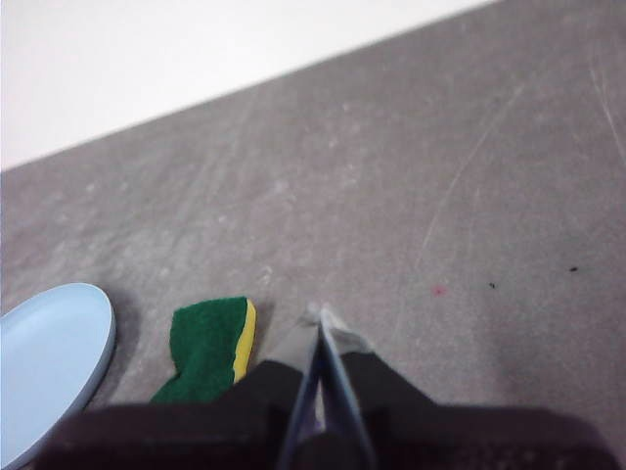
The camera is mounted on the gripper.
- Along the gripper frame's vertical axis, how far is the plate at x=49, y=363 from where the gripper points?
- 19.3 cm down
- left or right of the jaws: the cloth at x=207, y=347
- left
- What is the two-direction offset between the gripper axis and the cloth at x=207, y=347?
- 8.4 cm to the left, then 12.3 cm down
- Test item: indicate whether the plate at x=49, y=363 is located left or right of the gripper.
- left
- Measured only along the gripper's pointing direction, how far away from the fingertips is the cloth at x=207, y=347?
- 16.9 cm
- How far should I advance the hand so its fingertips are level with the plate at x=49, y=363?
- 24.1 cm
